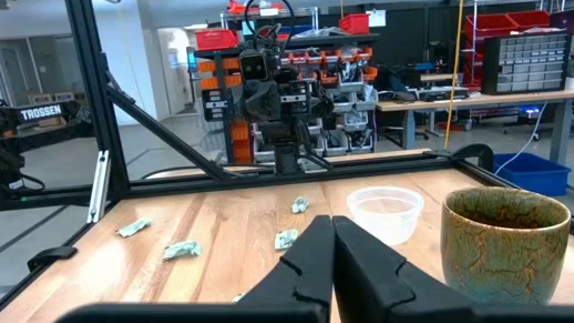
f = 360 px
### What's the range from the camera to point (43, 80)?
Approximately 501.4 centimetres.

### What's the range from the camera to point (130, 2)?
Approximately 495.8 centimetres.

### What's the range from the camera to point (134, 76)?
Approximately 500.9 centimetres.

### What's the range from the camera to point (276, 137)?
Approximately 74.7 centimetres.

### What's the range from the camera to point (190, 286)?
Approximately 43.0 centimetres.

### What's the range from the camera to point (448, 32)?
Approximately 440.6 centimetres.

